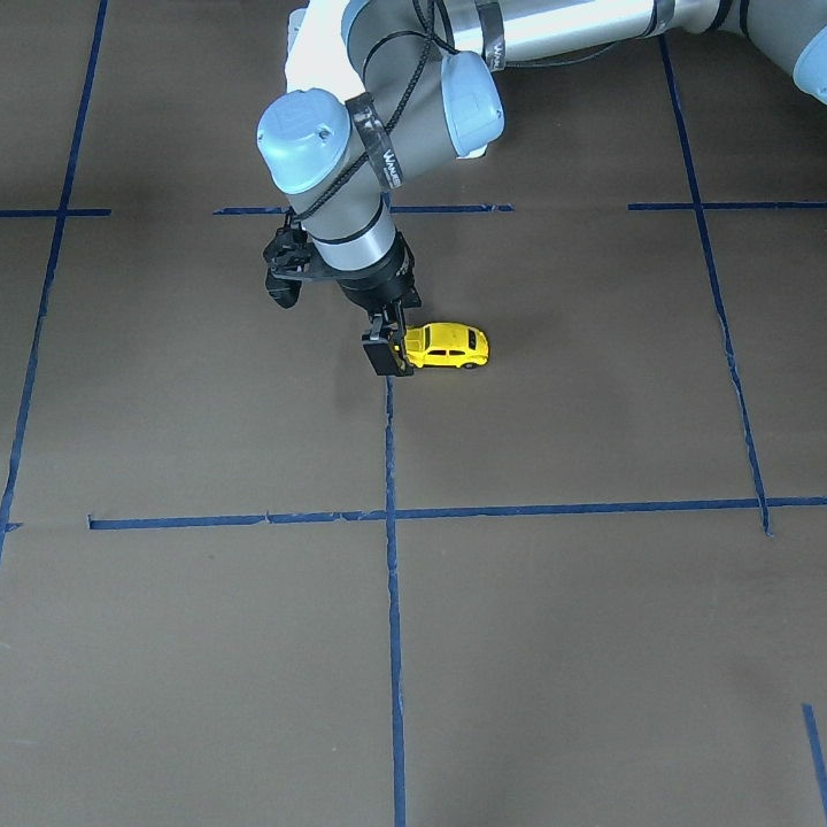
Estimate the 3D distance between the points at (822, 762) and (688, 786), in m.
0.134
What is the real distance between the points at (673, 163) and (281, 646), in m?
0.776
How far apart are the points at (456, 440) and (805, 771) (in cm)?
46.6
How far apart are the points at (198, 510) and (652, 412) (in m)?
0.507
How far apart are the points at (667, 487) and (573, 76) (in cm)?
60.9
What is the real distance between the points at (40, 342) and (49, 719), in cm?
40.8
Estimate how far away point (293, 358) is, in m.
0.905
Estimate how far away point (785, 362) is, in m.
0.931
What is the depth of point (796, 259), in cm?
99.4
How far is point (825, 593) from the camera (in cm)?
81.7
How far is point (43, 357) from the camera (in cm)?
88.8
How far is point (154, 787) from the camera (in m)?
0.722
